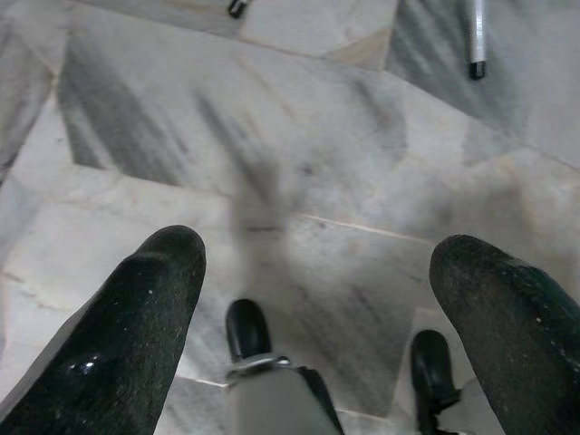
Tell me: the spot at pixel x=11, y=205 or the spot at pixel x=177, y=314, which is nearer the camera? The spot at pixel x=177, y=314, I think.
Please report the distance between the lens and the spot at pixel x=462, y=60. I need it in centimetres. Close to 77.0 cm.
Which object has the greater depth, the spot at pixel x=138, y=285 or the spot at pixel x=198, y=227? I think the spot at pixel x=198, y=227.
need distance the spot at pixel x=11, y=205 to the spot at pixel x=198, y=227
I need it in centimetres. Looks like 33.7 cm.
